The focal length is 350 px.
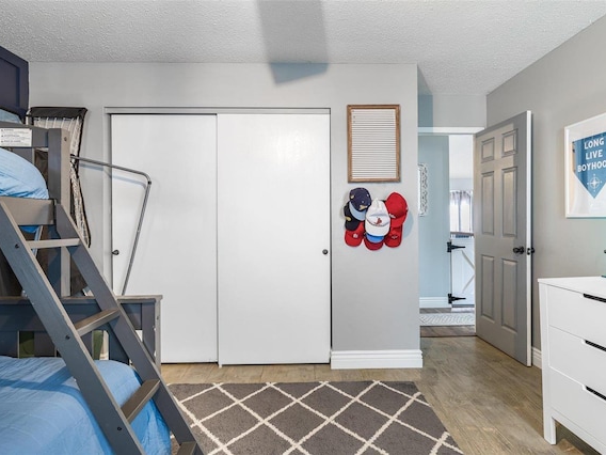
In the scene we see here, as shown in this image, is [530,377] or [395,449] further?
[530,377]

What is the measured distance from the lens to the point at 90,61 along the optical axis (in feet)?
9.13

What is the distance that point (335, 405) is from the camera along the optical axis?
2.19m

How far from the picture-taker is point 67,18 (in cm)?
220

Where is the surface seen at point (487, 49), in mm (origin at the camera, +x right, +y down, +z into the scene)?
(1355, -1307, 2556)

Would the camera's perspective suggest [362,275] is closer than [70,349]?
No

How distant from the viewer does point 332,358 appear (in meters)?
2.77

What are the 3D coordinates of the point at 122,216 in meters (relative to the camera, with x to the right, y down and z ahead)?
(-1.47, -0.09, 2.85)

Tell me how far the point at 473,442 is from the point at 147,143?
300 cm

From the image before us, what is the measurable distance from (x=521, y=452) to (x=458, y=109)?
114 inches

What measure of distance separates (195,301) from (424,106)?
9.20ft

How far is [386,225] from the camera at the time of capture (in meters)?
2.68

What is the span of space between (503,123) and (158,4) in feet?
9.14

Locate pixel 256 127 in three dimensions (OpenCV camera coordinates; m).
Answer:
(-0.38, -0.81, 2.83)

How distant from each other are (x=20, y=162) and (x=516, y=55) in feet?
10.4

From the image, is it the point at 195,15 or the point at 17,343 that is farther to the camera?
the point at 195,15

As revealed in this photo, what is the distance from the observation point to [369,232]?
269 centimetres

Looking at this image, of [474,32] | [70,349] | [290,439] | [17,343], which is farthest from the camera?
[474,32]

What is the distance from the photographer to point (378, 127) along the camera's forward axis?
2785 millimetres

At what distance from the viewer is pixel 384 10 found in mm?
2083

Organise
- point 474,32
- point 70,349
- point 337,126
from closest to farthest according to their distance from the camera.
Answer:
point 70,349
point 474,32
point 337,126

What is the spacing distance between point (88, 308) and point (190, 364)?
5.30 ft

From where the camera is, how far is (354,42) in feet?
8.06
